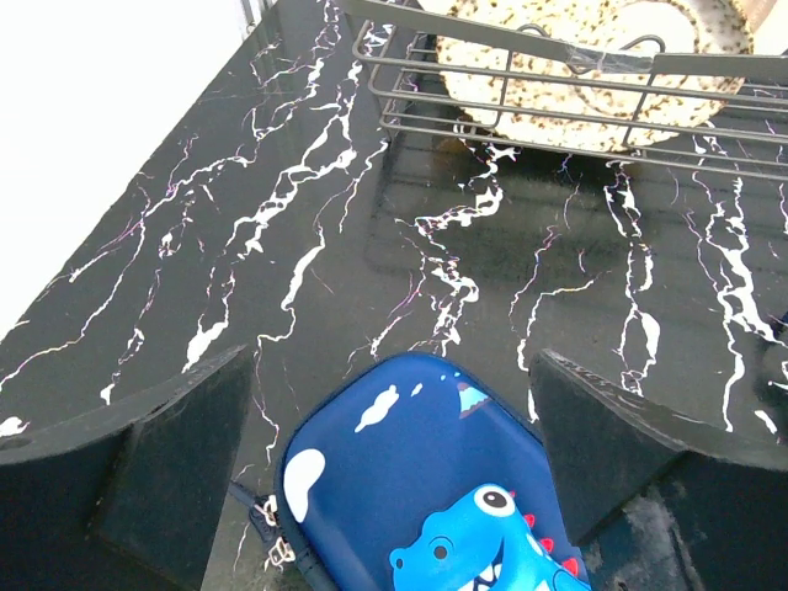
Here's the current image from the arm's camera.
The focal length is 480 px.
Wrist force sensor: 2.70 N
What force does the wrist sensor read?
2.70 N

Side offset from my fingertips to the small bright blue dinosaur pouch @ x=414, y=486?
Taken left-right from the claw, the small bright blue dinosaur pouch @ x=414, y=486 is located 0.9 cm to the right.

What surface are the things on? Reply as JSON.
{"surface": "black marble-patterned surface with white veins"}

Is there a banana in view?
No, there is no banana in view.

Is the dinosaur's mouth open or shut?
Open, with teeth showing

